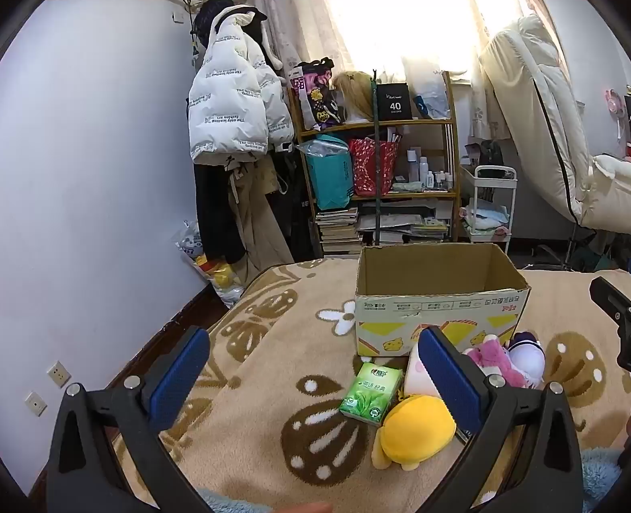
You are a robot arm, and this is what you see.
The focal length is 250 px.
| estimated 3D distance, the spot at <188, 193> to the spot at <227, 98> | 60.7 cm |
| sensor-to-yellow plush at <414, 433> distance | 19.0 cm |
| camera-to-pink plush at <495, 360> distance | 21.4 cm |
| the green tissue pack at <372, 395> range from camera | 25.3 cm |
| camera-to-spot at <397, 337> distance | 30.2 cm |
